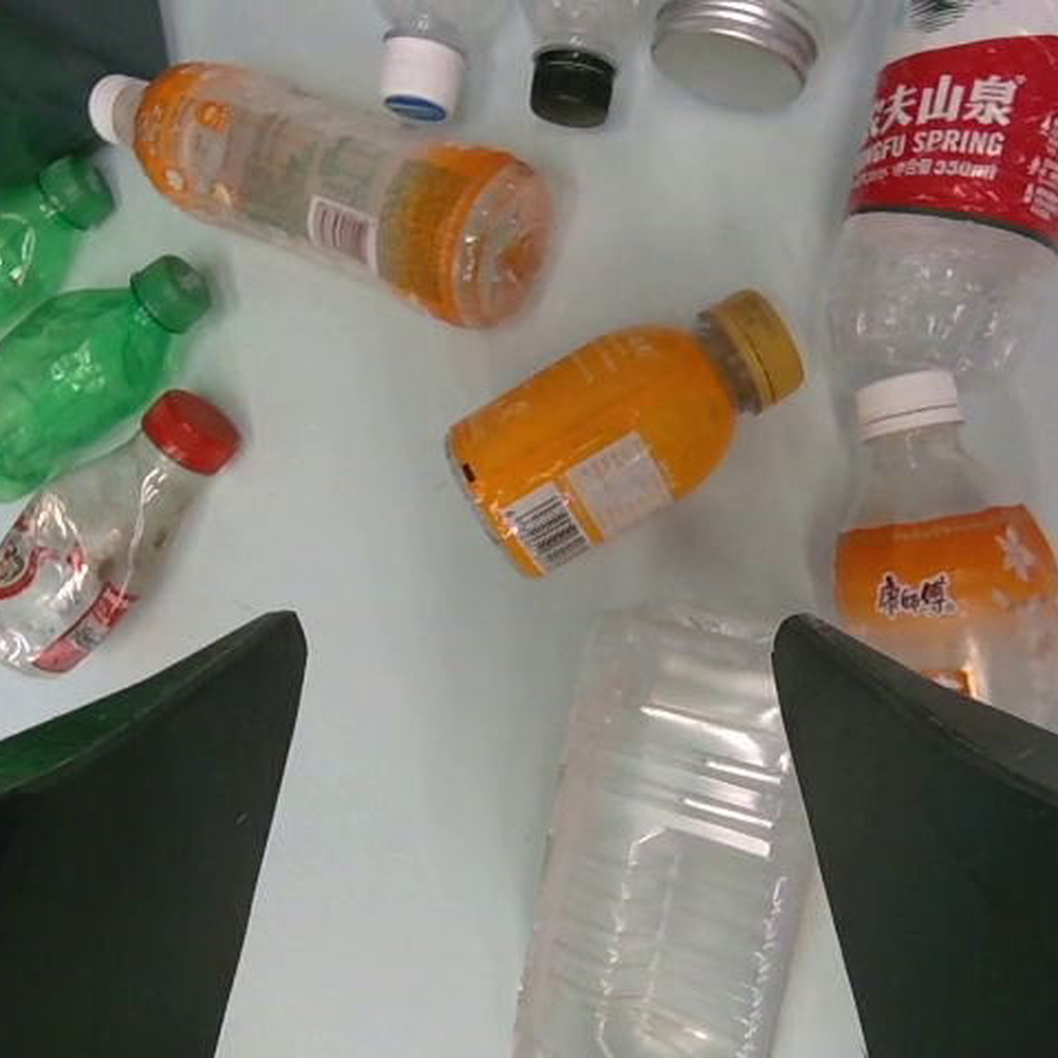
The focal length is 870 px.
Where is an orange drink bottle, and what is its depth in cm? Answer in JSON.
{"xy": [946, 578], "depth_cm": 23.8}
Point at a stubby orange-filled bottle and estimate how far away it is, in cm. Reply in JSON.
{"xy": [618, 428], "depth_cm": 27.2}
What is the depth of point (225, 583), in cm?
41.1
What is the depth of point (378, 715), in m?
0.38
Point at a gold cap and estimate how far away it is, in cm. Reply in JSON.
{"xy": [746, 318], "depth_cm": 28.1}
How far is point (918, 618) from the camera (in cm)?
24.1
